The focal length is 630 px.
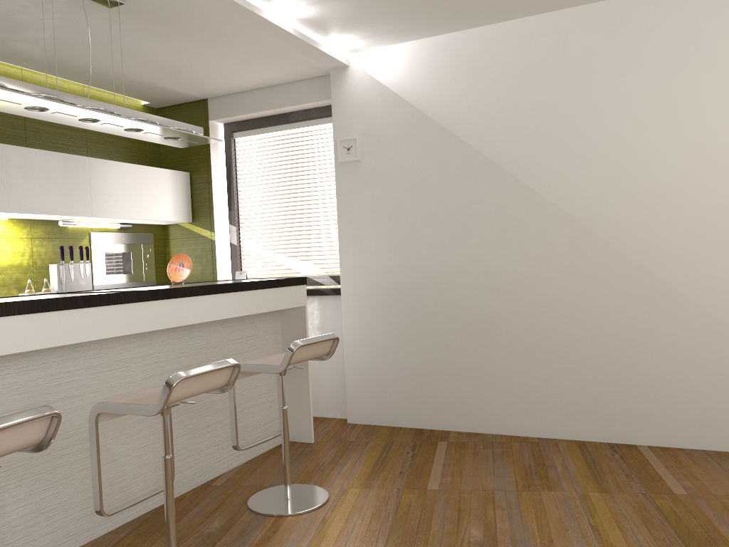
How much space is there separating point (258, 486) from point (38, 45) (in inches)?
119

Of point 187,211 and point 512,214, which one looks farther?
point 187,211

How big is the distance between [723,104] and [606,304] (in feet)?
4.37

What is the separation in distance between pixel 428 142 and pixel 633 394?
2.13m

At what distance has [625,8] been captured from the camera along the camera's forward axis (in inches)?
151

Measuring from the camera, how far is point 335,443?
427 centimetres

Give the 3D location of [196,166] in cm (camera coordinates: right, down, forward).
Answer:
(-146, -93, 546)

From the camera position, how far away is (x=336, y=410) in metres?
4.96

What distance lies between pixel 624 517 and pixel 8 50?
4415 millimetres

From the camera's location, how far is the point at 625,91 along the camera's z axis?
3.87m

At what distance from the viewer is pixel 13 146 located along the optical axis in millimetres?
3997

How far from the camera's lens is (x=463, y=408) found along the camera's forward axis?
439 cm

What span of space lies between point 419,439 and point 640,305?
1.66 m

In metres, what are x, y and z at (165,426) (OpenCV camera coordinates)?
(-0.78, 0.61, 2.49)

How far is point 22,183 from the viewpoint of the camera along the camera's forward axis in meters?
4.05

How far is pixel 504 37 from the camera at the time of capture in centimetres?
417

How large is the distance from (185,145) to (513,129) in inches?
83.1

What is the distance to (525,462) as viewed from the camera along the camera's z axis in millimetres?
3686

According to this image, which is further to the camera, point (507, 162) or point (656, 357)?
point (507, 162)

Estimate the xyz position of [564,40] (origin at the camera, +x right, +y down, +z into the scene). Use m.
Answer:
(1.27, -1.47, 4.01)

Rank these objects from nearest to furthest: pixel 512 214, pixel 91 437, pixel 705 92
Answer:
1. pixel 91 437
2. pixel 705 92
3. pixel 512 214

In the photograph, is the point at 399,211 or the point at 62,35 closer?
the point at 62,35

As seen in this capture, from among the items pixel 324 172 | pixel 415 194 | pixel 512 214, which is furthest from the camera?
pixel 324 172
